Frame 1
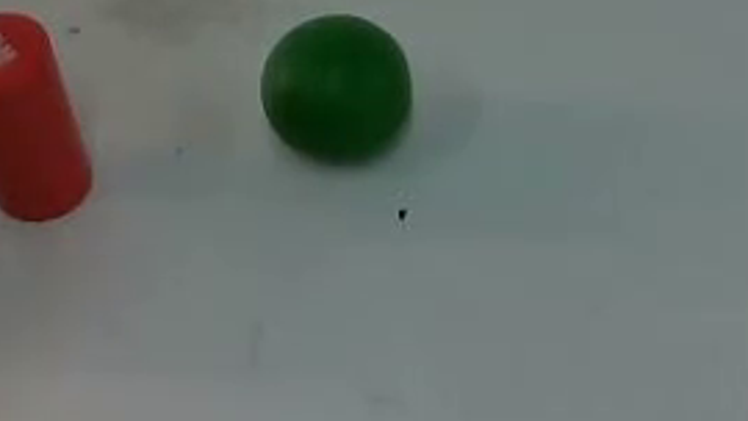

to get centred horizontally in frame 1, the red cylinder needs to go right.
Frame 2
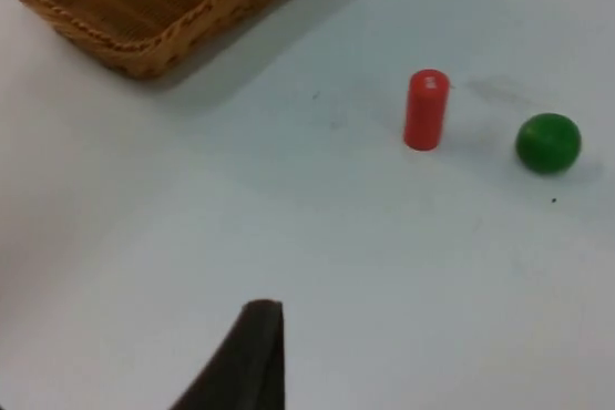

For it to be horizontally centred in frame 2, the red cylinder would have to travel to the left.
